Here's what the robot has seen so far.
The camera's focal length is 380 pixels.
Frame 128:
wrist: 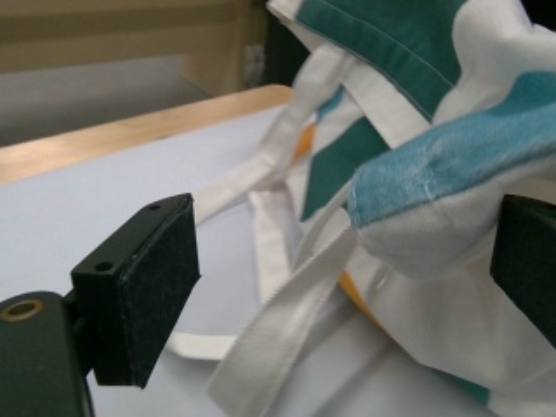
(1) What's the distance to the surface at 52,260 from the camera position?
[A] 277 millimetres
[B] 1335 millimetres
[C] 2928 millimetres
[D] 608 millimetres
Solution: [A]
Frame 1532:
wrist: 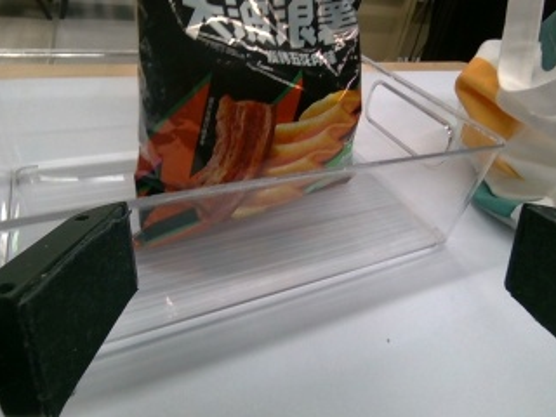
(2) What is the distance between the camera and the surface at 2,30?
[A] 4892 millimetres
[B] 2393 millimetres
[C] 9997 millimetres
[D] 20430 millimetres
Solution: [B]
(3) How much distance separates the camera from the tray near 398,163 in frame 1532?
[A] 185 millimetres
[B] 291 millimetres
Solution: [A]
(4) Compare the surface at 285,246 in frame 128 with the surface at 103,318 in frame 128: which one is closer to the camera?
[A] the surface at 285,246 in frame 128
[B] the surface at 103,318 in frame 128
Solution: [B]
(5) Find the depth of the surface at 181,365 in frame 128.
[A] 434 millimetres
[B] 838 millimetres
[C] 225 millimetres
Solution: [C]
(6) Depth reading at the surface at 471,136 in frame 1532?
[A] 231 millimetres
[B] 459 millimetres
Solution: [A]
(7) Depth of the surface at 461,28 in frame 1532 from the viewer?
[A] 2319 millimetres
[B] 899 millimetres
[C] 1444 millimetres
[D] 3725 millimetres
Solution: [C]
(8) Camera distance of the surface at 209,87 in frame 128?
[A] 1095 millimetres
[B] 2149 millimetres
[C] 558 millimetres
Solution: [B]
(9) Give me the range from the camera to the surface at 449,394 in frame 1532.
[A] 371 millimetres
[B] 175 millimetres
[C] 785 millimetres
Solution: [B]
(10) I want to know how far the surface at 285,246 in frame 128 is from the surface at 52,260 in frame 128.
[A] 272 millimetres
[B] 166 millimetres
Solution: [B]
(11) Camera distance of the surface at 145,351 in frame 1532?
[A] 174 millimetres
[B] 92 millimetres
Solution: [A]
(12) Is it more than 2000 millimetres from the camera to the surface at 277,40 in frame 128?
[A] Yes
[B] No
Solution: [B]
